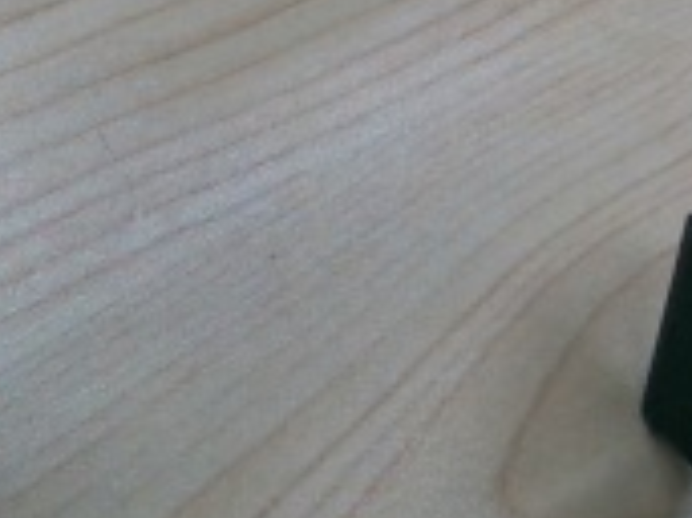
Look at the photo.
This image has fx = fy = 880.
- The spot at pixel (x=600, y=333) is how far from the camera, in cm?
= 14.9
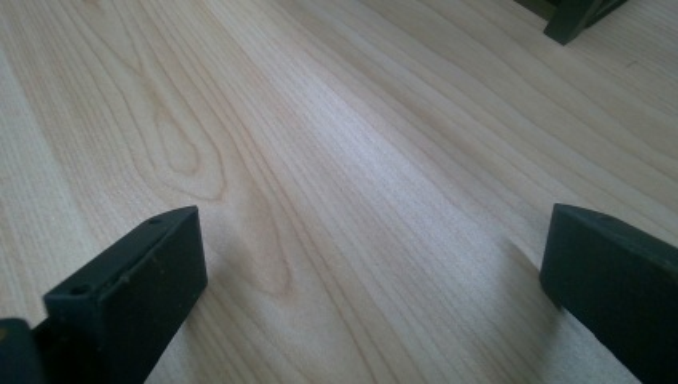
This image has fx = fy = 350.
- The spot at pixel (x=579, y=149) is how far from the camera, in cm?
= 11.5
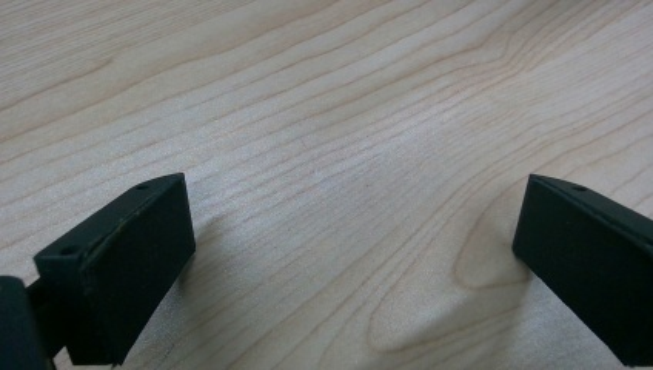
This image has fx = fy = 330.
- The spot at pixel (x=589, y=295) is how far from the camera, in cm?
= 7.5
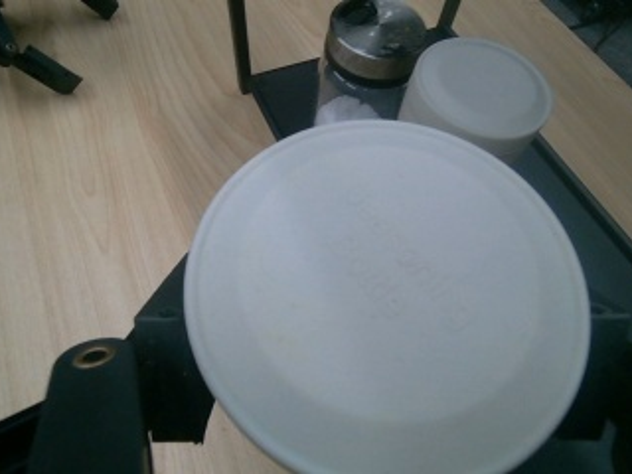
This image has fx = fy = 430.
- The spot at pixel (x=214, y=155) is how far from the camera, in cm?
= 32.1
